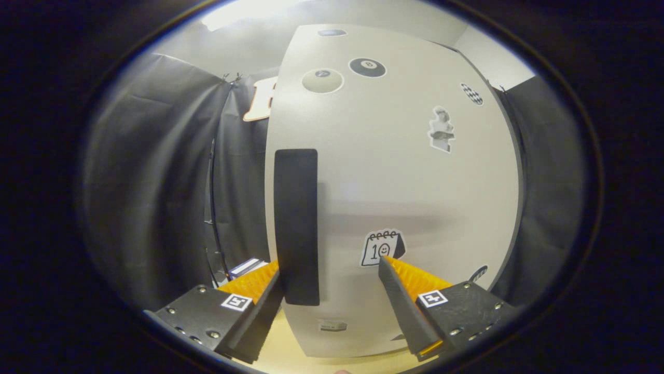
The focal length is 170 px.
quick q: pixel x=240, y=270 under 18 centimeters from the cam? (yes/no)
No
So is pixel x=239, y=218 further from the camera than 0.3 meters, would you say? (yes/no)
Yes
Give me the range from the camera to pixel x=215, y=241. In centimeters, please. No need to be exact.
About 68 centimeters
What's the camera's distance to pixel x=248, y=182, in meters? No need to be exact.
About 0.70 meters
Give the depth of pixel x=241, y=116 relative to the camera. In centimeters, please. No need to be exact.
About 69 centimeters
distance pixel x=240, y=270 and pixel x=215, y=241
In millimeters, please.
About 384 millimeters
